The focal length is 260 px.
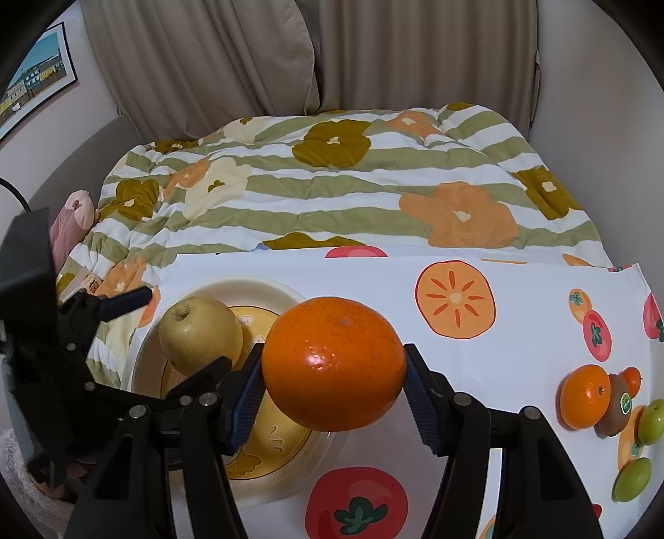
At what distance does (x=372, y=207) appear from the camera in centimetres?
55.4

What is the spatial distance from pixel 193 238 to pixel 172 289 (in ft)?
1.36

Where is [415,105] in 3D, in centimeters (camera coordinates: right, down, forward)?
(38.5, -83.3, 92.9)

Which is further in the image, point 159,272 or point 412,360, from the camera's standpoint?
point 159,272

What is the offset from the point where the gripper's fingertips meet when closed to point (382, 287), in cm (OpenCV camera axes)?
(4.6, -3.2, 11.0)

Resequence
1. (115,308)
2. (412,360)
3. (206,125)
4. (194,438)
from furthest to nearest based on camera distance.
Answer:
(206,125), (115,308), (412,360), (194,438)

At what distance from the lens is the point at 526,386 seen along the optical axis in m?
0.16

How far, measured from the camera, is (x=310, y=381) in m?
0.09

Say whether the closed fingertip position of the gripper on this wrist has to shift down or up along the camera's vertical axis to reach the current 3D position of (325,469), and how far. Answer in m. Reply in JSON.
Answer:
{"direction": "down", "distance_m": 0.104}

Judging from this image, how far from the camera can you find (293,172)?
0.69 metres

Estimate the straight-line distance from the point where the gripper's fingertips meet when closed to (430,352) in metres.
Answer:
0.11

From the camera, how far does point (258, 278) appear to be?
22.0 cm

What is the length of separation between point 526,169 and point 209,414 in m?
0.95

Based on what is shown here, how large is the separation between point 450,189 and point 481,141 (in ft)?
1.23

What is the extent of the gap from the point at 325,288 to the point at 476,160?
0.63 meters

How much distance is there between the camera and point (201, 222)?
25.47 inches

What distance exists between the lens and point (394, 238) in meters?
0.50

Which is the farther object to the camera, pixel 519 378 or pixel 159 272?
pixel 159 272

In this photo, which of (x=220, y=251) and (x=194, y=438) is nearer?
(x=194, y=438)

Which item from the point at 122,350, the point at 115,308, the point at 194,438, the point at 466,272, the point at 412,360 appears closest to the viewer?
the point at 194,438

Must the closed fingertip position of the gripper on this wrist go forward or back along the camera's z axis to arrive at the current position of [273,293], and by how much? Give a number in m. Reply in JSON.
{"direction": "forward", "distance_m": 0.087}

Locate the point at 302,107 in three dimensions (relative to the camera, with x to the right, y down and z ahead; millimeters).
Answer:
(-129, -749, 884)

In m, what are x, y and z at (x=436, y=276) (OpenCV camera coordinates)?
(0.102, -0.007, 0.237)

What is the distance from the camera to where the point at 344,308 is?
10.2 cm

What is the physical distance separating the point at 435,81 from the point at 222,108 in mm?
1012

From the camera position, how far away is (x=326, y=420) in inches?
3.38

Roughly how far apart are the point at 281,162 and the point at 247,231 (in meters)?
0.28
